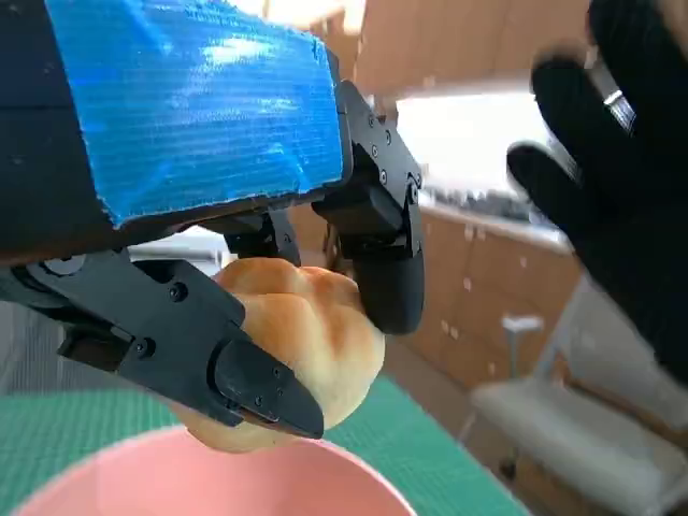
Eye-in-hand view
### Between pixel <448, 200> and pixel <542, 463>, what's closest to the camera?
pixel <542, 463>

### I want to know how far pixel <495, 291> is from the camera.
6.3 ft

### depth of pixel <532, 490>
4.3 ft

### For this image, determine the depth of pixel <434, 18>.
8.2 ft

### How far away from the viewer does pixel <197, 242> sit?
3.6 ft

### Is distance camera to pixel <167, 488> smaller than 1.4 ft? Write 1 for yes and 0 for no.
1

